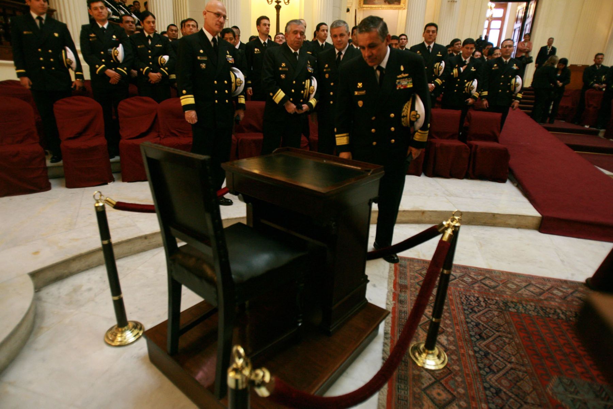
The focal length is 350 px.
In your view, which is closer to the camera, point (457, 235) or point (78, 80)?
point (457, 235)

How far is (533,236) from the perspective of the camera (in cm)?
357

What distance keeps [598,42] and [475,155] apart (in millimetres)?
11393

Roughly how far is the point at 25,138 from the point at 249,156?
2.35 m

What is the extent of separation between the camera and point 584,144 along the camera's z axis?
7.51 metres

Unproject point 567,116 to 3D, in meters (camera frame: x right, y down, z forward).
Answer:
(7.74, -2.62, 10.46)

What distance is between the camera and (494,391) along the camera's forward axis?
5.45 ft

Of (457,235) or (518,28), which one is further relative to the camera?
(518,28)

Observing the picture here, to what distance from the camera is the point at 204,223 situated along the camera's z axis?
4.07 feet

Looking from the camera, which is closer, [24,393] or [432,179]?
[24,393]

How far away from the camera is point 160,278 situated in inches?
99.0

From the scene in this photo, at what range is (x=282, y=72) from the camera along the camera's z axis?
12.1 feet

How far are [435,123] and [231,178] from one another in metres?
4.08

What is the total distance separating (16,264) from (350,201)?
2.21 metres

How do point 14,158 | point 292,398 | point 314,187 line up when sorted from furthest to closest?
1. point 14,158
2. point 314,187
3. point 292,398

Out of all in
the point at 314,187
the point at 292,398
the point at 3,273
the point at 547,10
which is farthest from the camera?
the point at 547,10

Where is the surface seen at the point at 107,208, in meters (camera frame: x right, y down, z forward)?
(-1.85, 0.03, 3.29)

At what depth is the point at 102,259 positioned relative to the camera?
2.65 meters

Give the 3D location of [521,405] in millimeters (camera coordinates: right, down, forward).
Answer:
(969, 904, 1593)

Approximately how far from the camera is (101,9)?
4129 millimetres

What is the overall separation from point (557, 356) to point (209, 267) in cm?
190

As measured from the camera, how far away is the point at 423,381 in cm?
171

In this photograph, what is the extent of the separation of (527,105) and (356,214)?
1140 cm
